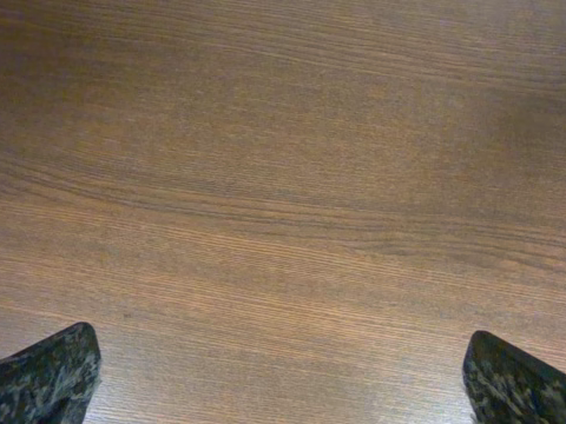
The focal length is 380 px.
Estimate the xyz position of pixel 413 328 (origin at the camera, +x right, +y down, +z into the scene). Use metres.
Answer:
(0.113, 0.101, 0.330)

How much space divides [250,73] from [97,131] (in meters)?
0.158

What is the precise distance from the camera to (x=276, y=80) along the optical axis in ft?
1.221

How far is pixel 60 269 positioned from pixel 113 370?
104 mm

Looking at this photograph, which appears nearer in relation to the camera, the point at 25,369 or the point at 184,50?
the point at 25,369

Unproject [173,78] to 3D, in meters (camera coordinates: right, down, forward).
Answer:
(-0.107, -0.132, 0.377)

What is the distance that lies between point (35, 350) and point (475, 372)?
0.320 ft

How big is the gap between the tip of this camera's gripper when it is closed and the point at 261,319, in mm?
250

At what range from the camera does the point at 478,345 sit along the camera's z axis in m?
0.091

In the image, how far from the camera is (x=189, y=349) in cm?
33.5

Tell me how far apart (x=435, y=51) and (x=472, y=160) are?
0.115 m

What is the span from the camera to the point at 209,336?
336 mm

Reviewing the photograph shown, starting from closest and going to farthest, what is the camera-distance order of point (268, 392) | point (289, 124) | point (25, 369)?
point (25, 369) → point (268, 392) → point (289, 124)

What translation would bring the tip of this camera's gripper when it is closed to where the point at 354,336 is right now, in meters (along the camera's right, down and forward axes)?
(0.061, 0.074, 0.236)

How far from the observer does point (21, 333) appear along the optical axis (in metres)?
0.343

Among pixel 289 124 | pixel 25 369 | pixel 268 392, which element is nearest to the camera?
pixel 25 369

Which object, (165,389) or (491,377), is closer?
(491,377)

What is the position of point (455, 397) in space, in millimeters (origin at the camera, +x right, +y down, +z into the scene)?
(147, 158, 319)

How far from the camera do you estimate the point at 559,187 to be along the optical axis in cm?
34.4

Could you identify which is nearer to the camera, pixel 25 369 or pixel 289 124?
pixel 25 369

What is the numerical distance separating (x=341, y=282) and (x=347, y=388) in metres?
0.090

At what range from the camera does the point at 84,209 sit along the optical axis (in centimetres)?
36.0

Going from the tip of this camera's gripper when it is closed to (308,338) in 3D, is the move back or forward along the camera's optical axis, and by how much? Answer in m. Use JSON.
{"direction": "forward", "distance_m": 0.237}

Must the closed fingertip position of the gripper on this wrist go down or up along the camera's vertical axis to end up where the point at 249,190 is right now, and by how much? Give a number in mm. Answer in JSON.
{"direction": "up", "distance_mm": 54}

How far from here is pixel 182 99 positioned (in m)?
0.373

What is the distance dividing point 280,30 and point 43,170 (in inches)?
10.53

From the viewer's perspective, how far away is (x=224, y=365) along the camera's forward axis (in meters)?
0.332
